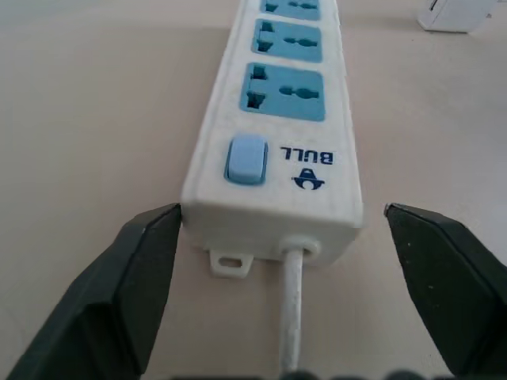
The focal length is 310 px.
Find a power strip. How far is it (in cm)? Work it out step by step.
Location: (273, 169)
Edges: (181, 195), (358, 176)
Span in pixels = √((358 - 181)² + (195 - 176)²) = 178 px
Actual span ≈ 5.7 cm
Depth = focal length × actual span / span in pixels = 310 × 5.7 / 178 = 9.9 cm
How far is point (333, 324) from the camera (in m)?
0.113
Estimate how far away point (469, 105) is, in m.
0.214
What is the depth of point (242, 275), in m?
0.119
